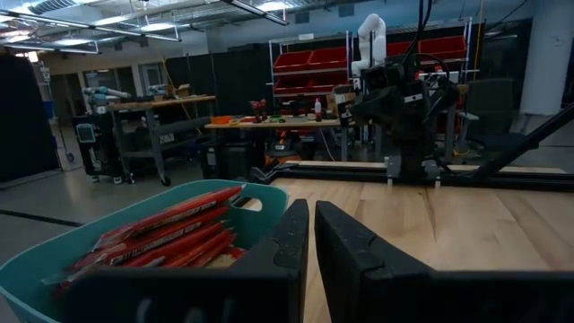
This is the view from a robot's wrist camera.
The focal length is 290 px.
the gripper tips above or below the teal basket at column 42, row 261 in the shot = Above.
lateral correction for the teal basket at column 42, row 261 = Left.
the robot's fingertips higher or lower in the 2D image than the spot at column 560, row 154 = Lower.
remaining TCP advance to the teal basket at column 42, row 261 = 14 centimetres.
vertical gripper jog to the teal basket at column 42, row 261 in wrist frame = Down by 13 centimetres.
